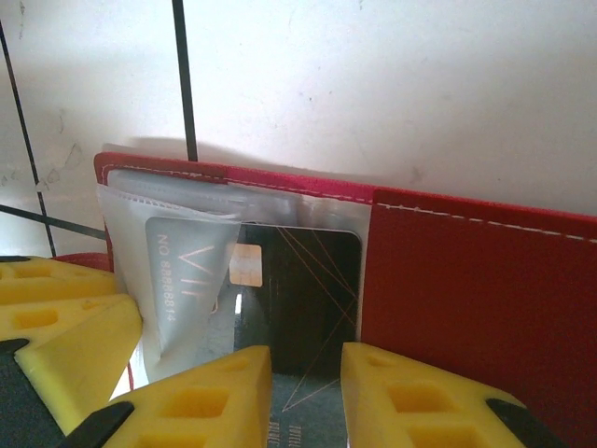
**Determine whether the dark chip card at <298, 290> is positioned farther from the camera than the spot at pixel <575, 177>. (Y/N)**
Y

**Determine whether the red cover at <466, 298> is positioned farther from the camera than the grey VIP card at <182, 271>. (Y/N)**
N

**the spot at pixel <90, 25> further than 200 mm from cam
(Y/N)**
N

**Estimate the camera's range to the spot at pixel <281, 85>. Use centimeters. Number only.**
8.5

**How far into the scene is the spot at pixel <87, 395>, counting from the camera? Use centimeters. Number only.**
10.0

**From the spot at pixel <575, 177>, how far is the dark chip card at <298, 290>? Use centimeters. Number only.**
6.0

